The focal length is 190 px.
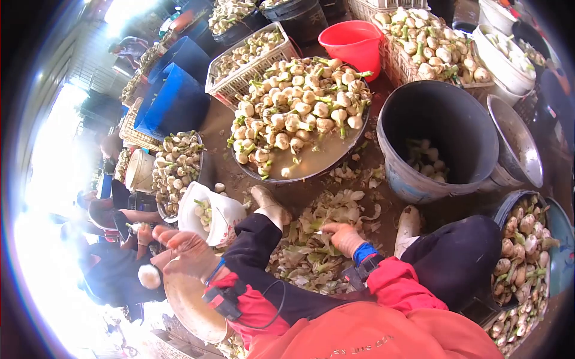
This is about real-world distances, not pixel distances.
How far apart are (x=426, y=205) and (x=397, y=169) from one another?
0.344m

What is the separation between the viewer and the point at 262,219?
0.618 metres

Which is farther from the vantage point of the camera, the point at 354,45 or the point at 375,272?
the point at 354,45

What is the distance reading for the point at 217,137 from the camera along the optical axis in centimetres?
112.3

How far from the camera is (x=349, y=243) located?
0.419m

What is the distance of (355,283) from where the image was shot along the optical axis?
0.372m

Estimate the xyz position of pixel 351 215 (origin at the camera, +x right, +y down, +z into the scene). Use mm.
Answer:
(170, 112, 656)

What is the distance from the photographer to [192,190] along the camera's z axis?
725mm

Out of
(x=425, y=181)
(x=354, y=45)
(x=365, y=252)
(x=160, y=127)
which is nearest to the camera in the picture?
(x=425, y=181)

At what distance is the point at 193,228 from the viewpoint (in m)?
0.736

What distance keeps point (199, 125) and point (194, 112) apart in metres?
0.111

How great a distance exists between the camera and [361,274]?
0.379 m

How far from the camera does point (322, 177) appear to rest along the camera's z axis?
30.41 inches

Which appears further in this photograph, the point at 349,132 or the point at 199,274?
the point at 349,132

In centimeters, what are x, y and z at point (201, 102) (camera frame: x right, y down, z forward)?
(-80.1, -64.2, 117.7)

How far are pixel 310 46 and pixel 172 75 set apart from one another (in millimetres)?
991

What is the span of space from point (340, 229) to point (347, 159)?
1.175 feet

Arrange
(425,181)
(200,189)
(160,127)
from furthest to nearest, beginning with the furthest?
(160,127) → (200,189) → (425,181)

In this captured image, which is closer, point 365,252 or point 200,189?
point 365,252

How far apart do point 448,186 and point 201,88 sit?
5.368ft

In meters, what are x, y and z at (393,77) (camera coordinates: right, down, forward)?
(0.427, -0.518, 0.707)

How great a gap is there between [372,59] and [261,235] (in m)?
0.808

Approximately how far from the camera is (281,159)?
664 millimetres
